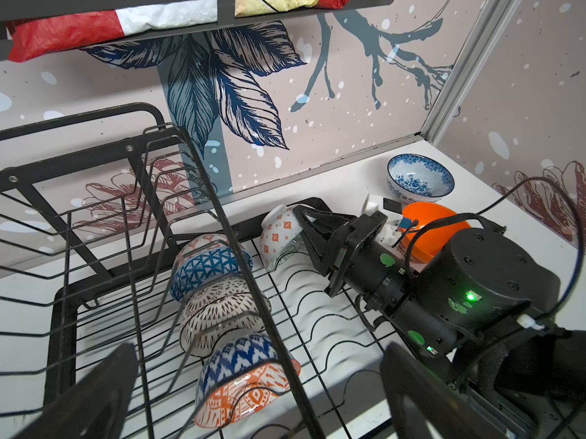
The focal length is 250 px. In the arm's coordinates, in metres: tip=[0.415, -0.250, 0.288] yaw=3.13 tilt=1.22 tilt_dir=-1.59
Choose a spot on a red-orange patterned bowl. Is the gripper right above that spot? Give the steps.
Red-orange patterned bowl: pixel (240, 382)
Where the gripper would land: (255, 425)
Error right in the picture ≈ -0.014 m
Error up in the picture ≈ 0.021 m
Picture right, in the arm's axes = (cos(yaw), sin(yaw)) = (cos(3.13), sin(3.13)) = (-1.000, 0.012)
Picture up, in the arm's axes = (-sin(yaw), cos(yaw)) = (-0.012, -1.000)
Move = error right · picture right + error up · picture up = -0.014 · (-1.000, 0.012) + 0.021 · (-0.012, -1.000) = (0.014, -0.021) m
Goal = tip + move = (0.415, -0.250) + (0.014, -0.021) = (0.429, -0.271) m
Distance to move = √(0.014² + (-0.021)²) = 0.025 m
Lined up (within 0.02 m)? 0.025 ≥ 0.02, so no
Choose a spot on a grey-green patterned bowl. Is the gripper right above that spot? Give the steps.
Grey-green patterned bowl: pixel (277, 231)
Where the gripper would land: (255, 425)
Error right in the picture ≈ 0.030 m
Error up in the picture ≈ 0.186 m
Picture right, in the arm's axes = (cos(yaw), sin(yaw)) = (cos(3.13), sin(3.13)) = (-1.000, 0.012)
Picture up, in the arm's axes = (-sin(yaw), cos(yaw)) = (-0.012, -1.000)
Move = error right · picture right + error up · picture up = 0.030 · (-1.000, 0.012) + 0.186 · (-0.012, -1.000) = (-0.032, -0.186) m
Goal = tip + move = (0.415, -0.250) + (-0.032, -0.186) = (0.383, -0.436) m
Distance to move = √((-0.032)² + (-0.186)²) = 0.189 m
Lined up (within 0.02 m)? 0.189 ≥ 0.02, so no
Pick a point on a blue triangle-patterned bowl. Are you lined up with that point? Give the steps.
Blue triangle-patterned bowl: pixel (206, 263)
Where the gripper would land: (255, 425)
Error right in the picture ≈ -0.060 m
Error up in the picture ≈ 0.139 m
Picture right, in the arm's axes = (cos(yaw), sin(yaw)) = (cos(3.13), sin(3.13)) = (-1.000, 0.012)
Picture up, in the arm's axes = (-sin(yaw), cos(yaw)) = (-0.012, -1.000)
Move = error right · picture right + error up · picture up = -0.060 · (-1.000, 0.012) + 0.139 · (-0.012, -1.000) = (0.058, -0.140) m
Goal = tip + move = (0.415, -0.250) + (0.058, -0.140) = (0.473, -0.390) m
Distance to move = √(0.058² + (-0.140)²) = 0.152 m
Lined up (within 0.02 m)? 0.152 ≥ 0.02, so no
